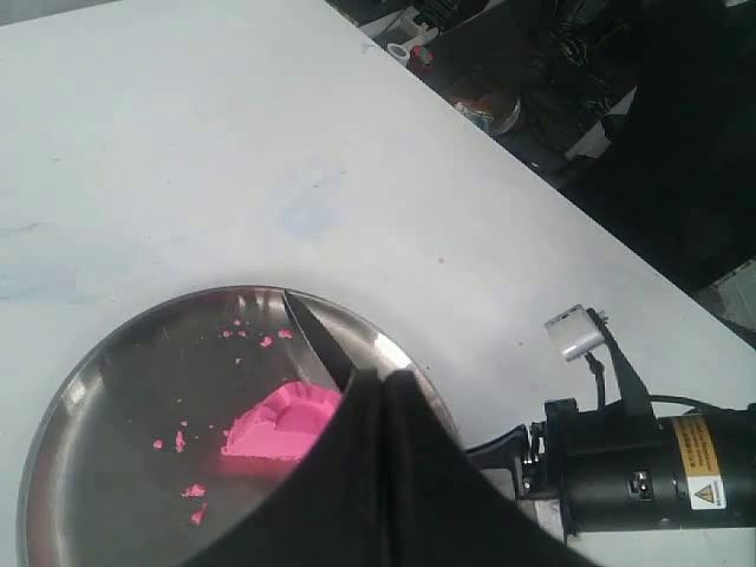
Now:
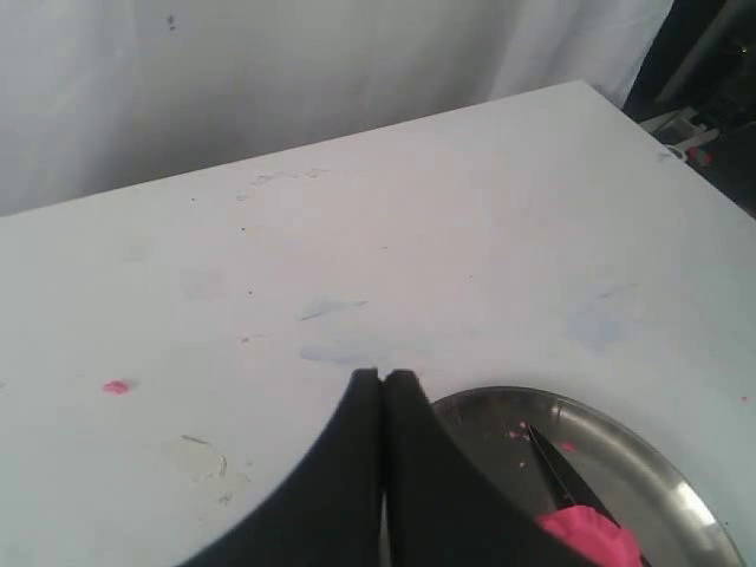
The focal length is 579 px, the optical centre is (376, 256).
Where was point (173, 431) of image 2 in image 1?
out of view
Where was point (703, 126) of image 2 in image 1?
[425, 26]
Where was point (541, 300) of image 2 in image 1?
[252, 198]
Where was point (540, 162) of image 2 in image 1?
[245, 56]
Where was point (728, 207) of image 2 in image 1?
[423, 93]
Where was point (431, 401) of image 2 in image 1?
[133, 318]
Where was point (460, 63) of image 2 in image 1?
out of view
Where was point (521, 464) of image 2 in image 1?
[237, 360]
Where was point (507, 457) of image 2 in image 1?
[221, 356]
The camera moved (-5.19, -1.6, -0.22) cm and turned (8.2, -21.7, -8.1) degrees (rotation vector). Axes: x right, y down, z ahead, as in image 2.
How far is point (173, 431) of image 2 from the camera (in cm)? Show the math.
Same point in image 1: out of view, so can't triangulate
Depth ≈ 34.7 cm
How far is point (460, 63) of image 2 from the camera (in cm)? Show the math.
Same point in image 1: out of view, so can't triangulate
Depth ≈ 69.9 cm
